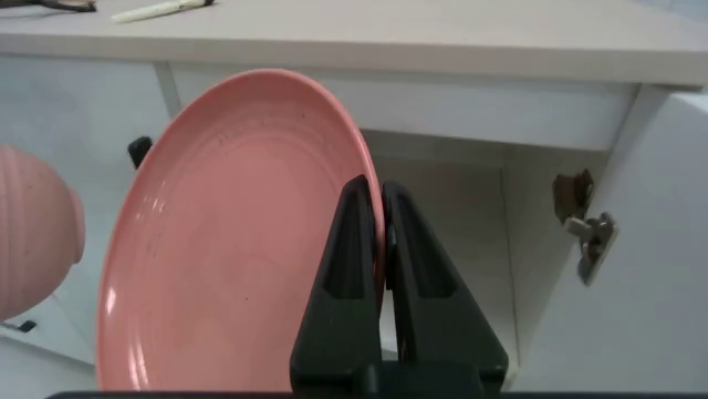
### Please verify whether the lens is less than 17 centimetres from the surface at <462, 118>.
No.

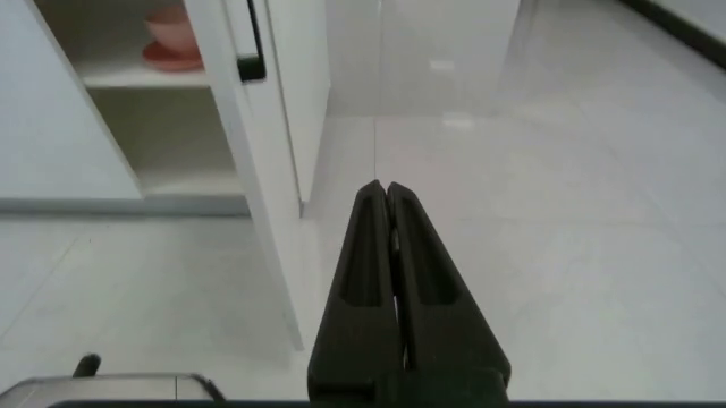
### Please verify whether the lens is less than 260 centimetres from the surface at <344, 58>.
Yes.

